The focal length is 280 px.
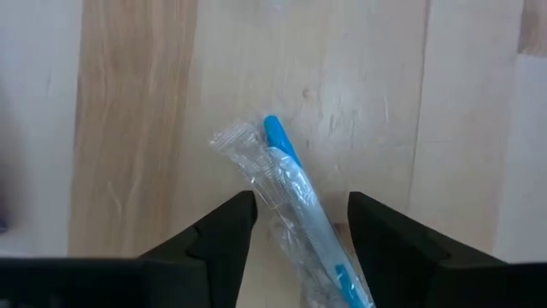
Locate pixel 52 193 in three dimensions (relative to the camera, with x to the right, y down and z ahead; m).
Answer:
(-0.067, 0.012, 0.084)

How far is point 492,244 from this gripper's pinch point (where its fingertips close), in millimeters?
79

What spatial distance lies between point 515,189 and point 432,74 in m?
0.06

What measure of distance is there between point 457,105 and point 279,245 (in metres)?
0.08

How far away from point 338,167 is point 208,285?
0.06 m

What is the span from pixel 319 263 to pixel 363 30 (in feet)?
0.27

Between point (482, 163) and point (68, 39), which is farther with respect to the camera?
point (482, 163)

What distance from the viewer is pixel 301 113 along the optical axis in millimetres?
93

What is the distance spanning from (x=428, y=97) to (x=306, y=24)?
51 mm

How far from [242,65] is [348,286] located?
8.5 cm

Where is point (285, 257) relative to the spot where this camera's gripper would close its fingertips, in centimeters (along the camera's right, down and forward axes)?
(-0.6, 1.7, -1.2)

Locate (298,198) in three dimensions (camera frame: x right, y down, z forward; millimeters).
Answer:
(9, 15, 96)

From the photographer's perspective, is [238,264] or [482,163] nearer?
[238,264]

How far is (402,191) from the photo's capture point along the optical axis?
4.02 inches

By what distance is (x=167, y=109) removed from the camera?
8.7cm

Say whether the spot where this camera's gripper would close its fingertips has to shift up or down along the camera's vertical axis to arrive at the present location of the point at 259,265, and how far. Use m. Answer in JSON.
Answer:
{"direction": "down", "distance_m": 0.020}

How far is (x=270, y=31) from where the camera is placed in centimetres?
8.9

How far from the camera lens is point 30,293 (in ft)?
0.12

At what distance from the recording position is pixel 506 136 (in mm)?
107

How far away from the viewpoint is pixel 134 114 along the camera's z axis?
0.280 feet

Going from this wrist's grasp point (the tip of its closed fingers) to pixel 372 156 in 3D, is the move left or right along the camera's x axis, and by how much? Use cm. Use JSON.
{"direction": "right", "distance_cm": 2.5}

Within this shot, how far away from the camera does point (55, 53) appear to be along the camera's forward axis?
0.08m

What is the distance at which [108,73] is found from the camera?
8.3 cm

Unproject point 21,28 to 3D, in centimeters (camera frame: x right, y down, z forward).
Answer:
(-7.2, -3.6, 7.9)

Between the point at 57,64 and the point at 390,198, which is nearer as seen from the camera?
the point at 57,64
